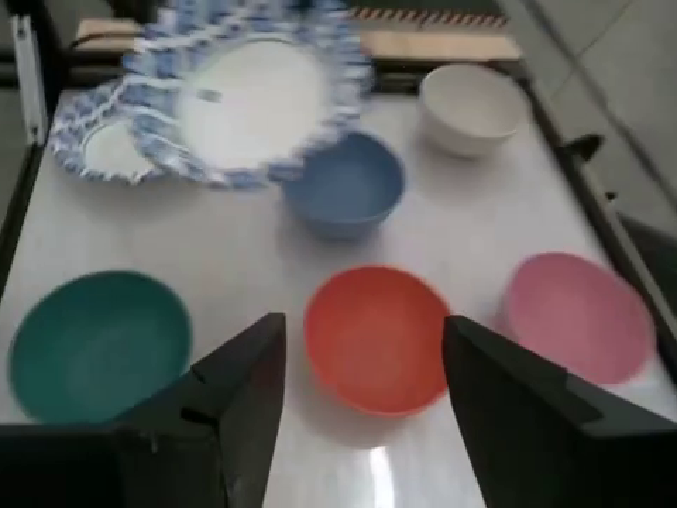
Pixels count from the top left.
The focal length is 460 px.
Let me know the depth of point (559, 280). Use cm.

~52.0 centimeters

distance from point (491, 153) to point (625, 294)? Use cm.

~30.0 centimeters

How far is it from point (507, 463) over to point (559, 280)? Use cm.

~49.5 centimeters

As seen in the photo, which lies farther from the camera: point (625, 294) or point (229, 82)?

Point (625, 294)

Camera distance of point (491, 153)? Use cm.

~70.6 centimeters

How much distance separates the camera from point (663, 184)? Use cm.

~204.7 centimeters

farther from camera: point (507, 463) or point (387, 233)?

Point (387, 233)

